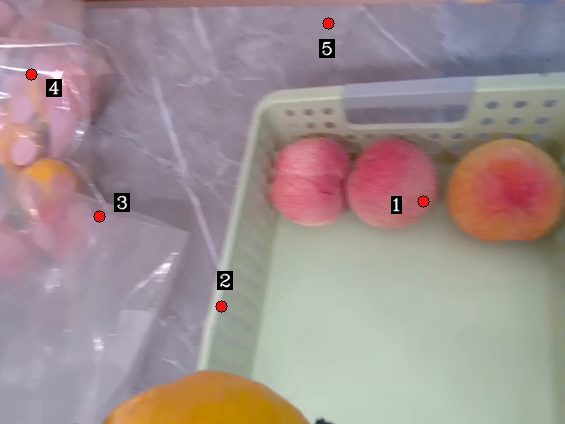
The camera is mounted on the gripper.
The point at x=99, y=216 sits 38.1 centimeters from the camera.
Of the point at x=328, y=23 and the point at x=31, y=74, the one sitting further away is the point at x=328, y=23.
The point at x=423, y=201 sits 31.0 centimeters from the camera.
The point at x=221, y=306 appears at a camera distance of 27.2 centimeters.
